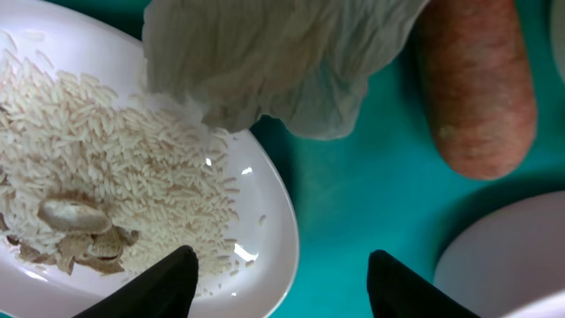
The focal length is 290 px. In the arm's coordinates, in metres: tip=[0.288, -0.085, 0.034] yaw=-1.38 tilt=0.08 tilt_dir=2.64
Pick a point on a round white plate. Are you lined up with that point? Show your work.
Round white plate: at (86, 48)
Going straight down, the gripper lands at: (285, 198)
Offset right in the image ≈ -0.070 m
Offset up in the image ≈ 0.061 m
Image right, in the arm's axes = (cos(yaw), sin(yaw)) = (cos(-1.38), sin(-1.38)) = (0.190, -0.982)
Image up, in the arm's axes = (-sin(yaw), cos(yaw)) = (0.982, 0.190)
Move = offset right × image right + offset up × image up = -0.070 × (0.190, -0.982) + 0.061 × (0.982, 0.190) = (0.047, 0.080) m
Goal = tip + move = (0.288, -0.085) + (0.047, 0.080) = (0.335, -0.005) m
Distance to move = √(0.047² + 0.080²) = 0.093 m
Lined up (within 0.02 m)? 0.093 ≥ 0.02, so no
